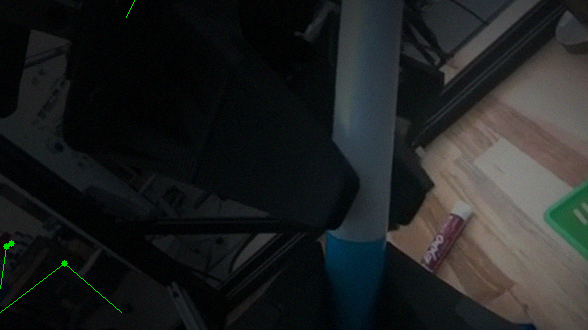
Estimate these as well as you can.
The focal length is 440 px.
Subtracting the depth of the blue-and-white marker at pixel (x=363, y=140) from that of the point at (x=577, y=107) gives 0.37 metres.
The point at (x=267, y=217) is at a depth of 0.67 metres.
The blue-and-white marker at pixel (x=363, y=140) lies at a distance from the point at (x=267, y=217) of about 0.60 metres.
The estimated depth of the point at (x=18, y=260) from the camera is 4.12 metres.
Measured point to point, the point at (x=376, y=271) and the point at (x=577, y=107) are 0.47 metres apart.
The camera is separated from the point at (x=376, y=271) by 0.08 metres.
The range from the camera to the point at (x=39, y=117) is 3.99 metres.
